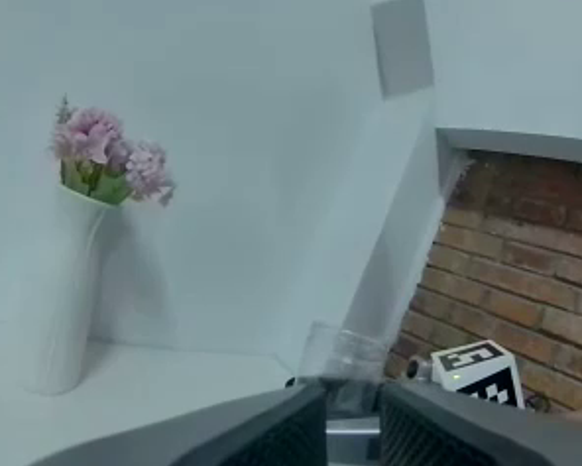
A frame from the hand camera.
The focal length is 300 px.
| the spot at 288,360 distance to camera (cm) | 63.5 |
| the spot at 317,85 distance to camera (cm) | 58.6 |
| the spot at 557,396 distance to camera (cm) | 37.4 |
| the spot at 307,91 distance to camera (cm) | 57.7 |
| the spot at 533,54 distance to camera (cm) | 41.3 |
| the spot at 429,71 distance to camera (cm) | 57.3 |
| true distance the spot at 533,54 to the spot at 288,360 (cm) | 83.1 |
